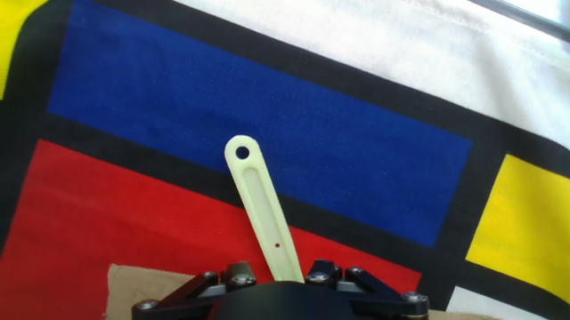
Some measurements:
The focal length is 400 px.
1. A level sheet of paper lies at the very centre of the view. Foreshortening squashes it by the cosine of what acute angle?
4 degrees.
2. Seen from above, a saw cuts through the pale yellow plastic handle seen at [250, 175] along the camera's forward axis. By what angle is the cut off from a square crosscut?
69 degrees.
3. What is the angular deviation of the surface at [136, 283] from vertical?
87 degrees.
